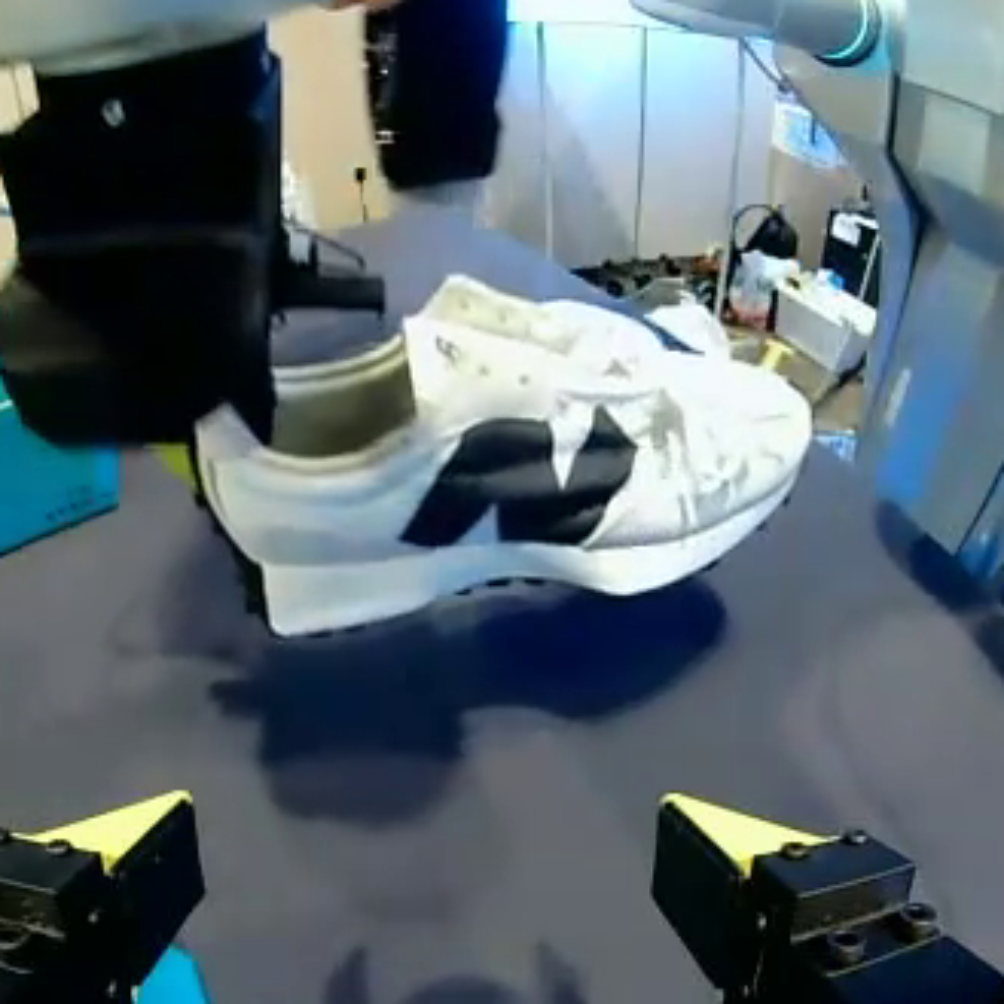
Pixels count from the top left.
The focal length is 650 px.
Does the shoe seen at column 535, row 440 fit in 0.05 meters of space side to side? Reply YES or NO.
NO

Estimate the camera's range to the shoe seen at column 535, row 440. [meters]
0.241 meters

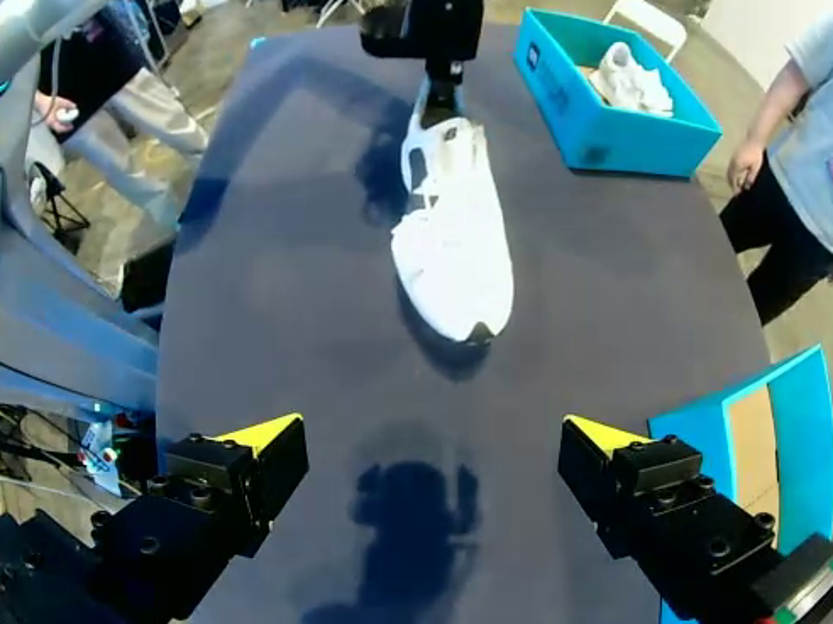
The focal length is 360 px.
Estimate the camera's range to the shoe seen at column 451, row 249. [meters]
0.310 meters

